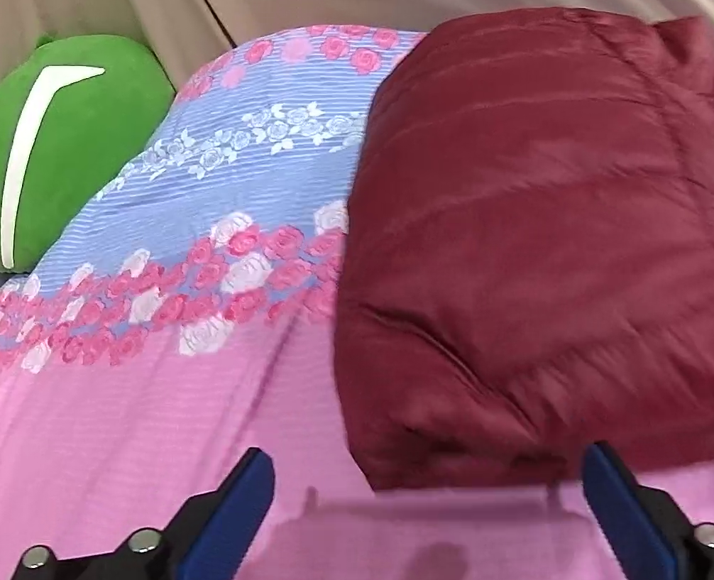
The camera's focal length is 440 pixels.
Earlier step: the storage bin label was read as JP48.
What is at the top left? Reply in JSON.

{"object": "green plush item with a white stripe"}

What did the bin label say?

It said JP48.

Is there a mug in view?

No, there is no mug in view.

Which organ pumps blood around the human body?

The heart pumps blood around the body.

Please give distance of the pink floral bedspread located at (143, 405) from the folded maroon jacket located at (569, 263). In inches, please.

approx. 9.0 in

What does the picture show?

A folded maroon quilted garment lies on pink and blue floral bedding, with a green plush item behind and two gripper fingers in front.

